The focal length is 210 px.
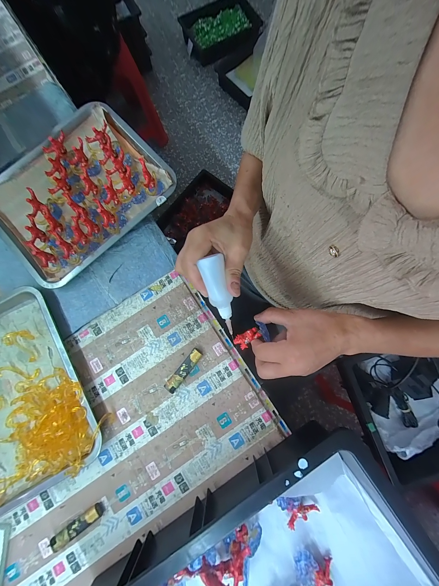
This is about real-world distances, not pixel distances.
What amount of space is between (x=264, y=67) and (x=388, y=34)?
150mm

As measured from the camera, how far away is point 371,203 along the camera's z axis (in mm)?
176

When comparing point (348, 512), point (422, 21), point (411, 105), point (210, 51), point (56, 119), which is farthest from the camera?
point (210, 51)

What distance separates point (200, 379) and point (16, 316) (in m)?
0.351

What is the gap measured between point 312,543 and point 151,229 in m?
0.562

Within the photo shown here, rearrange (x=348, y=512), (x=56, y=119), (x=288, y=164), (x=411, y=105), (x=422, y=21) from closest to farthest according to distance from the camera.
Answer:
(x=422, y=21), (x=411, y=105), (x=288, y=164), (x=348, y=512), (x=56, y=119)

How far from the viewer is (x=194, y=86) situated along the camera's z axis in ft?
4.199

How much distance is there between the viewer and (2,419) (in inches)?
13.52

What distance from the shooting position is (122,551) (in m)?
0.310

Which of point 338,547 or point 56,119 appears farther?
point 56,119

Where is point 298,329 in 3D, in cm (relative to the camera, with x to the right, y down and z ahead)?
(9.7, 4.5, 25.6)

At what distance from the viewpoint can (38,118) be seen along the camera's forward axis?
44.3cm

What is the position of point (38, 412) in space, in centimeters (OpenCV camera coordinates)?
(-29.3, 19.4, 33.8)

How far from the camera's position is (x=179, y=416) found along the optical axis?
342 millimetres

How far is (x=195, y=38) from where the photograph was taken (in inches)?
51.01

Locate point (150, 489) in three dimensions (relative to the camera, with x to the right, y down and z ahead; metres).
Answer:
(-0.109, 0.307, 0.326)

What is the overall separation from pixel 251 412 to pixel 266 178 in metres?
0.357

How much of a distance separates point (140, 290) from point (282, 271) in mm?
256

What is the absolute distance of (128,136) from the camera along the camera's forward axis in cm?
41.0

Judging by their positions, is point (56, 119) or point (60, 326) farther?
point (56, 119)

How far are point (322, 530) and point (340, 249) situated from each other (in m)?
0.405

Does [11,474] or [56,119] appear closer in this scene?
[11,474]

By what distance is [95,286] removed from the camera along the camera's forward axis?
0.379 metres
